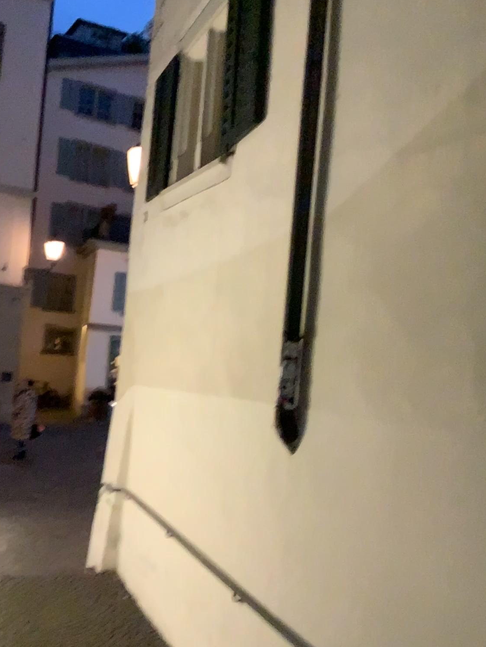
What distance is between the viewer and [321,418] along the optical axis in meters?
3.44

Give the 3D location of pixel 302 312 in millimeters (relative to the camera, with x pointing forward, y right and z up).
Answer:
(3586, 309, 59)

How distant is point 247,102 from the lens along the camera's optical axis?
15.3 ft

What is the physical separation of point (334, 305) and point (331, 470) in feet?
2.62

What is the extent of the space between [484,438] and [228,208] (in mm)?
2955

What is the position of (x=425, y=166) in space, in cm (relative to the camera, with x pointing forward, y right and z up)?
(283, 74, 64)

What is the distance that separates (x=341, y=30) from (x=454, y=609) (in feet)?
9.10

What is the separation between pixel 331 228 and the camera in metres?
3.52

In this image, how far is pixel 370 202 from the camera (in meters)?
3.21

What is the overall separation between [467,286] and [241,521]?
7.46 ft

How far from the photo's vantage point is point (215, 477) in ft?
15.3

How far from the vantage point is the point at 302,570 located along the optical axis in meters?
3.44

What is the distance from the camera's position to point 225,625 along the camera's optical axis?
4.24 metres

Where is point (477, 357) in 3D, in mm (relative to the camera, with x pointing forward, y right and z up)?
(2469, 829, -120)

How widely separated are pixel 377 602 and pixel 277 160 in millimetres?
2535

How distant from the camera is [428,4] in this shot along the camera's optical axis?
2894 millimetres

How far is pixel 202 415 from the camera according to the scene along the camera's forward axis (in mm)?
4990

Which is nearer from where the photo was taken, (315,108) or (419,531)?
(419,531)

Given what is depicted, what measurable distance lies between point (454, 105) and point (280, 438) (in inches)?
74.5
